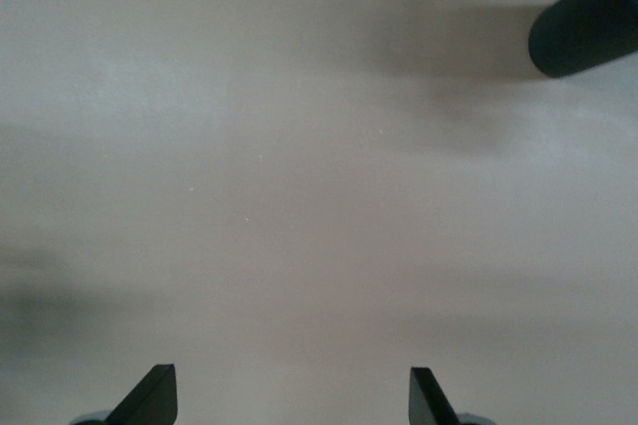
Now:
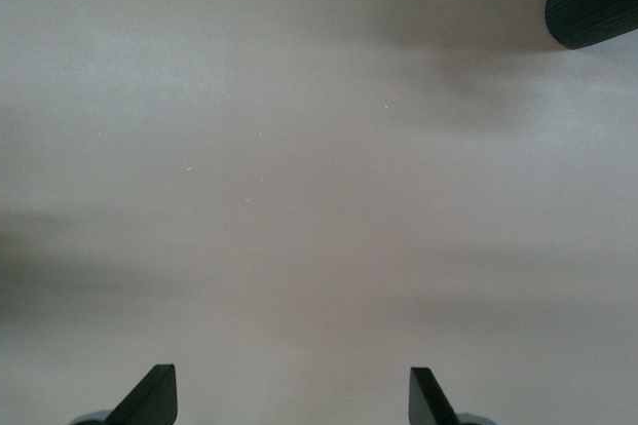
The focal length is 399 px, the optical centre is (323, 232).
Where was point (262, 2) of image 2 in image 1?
[263, 34]
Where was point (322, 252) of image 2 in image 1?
[319, 270]
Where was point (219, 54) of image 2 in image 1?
[222, 82]
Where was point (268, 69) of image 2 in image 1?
[268, 95]
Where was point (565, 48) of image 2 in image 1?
[548, 78]
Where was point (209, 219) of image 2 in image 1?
[209, 237]
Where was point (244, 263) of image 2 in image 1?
[243, 280]
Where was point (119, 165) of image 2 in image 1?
[124, 186]
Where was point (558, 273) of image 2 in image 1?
[548, 291]
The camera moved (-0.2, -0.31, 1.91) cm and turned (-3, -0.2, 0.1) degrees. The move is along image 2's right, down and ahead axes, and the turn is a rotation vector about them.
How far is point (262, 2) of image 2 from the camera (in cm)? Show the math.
Same point in image 1: (263, 34)
Lens distortion: small
Corrected for the turn = (263, 34) rotated by (3, 0.2, -0.1) degrees = (262, 7)
Shift in y = 7 − 2 = 5 px, too small to triangulate
Estimated depth ≈ 50.6 cm
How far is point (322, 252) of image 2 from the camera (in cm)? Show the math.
Same point in image 1: (319, 270)
Lens distortion: small
Corrected for the turn = (319, 270) rotated by (3, 0.2, -0.1) degrees = (320, 249)
Shift in y = 249 − 252 = -3 px, too small to triangulate
Estimated depth ≈ 58.0 cm
